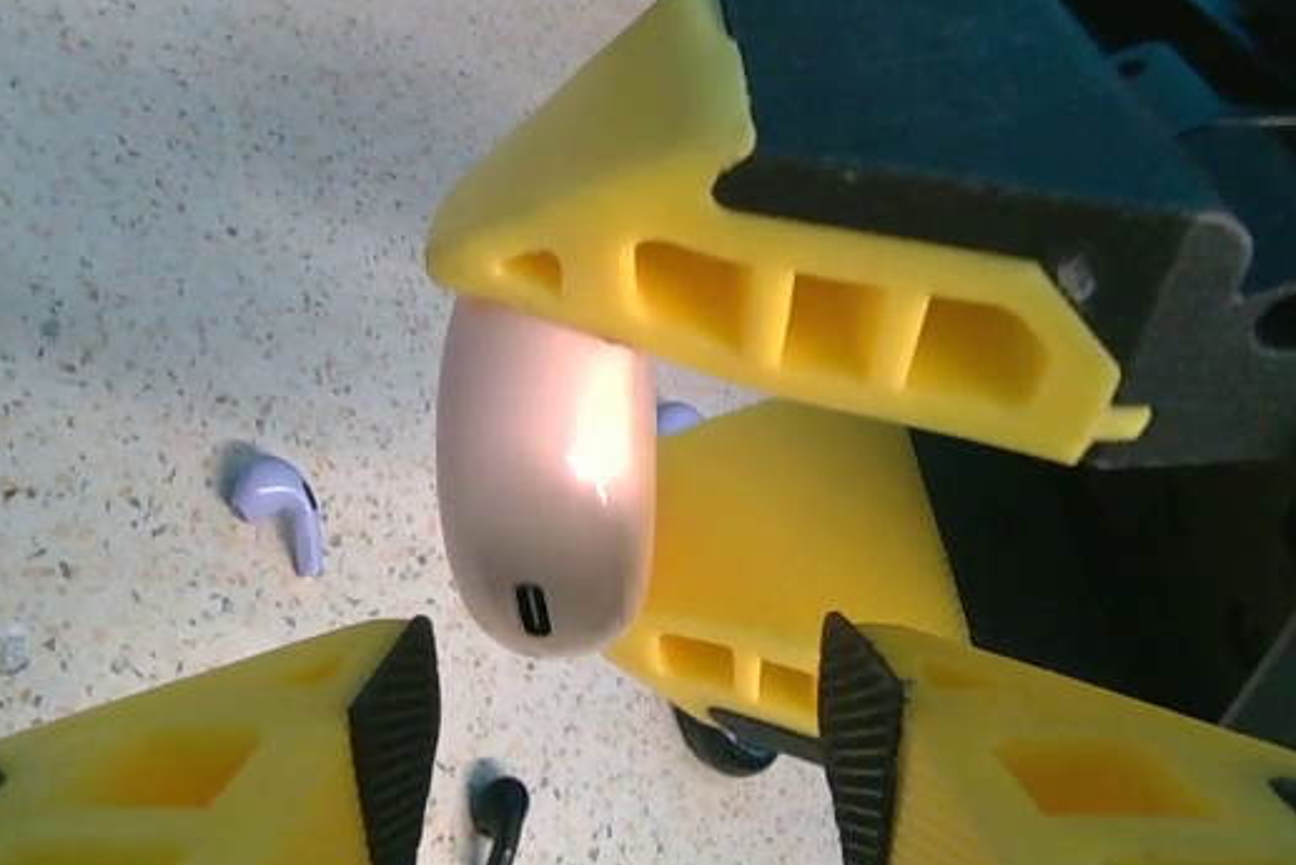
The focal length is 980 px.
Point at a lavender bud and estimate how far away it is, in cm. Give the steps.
Position in the image: (279, 500)
Edges: (245, 468), (322, 547)
Apparent size = √((322 - 245)² + (547 - 468)²) = 110 px
Real size ≈ 2.7 cm
Depth = focal length · real size / apparent size = 980 · 2.7 / 110 = 24.1 cm
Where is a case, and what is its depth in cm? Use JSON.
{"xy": [545, 495], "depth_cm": 9.3}
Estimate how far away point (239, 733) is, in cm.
7.1
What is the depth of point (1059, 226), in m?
0.069
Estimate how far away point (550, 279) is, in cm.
9.1
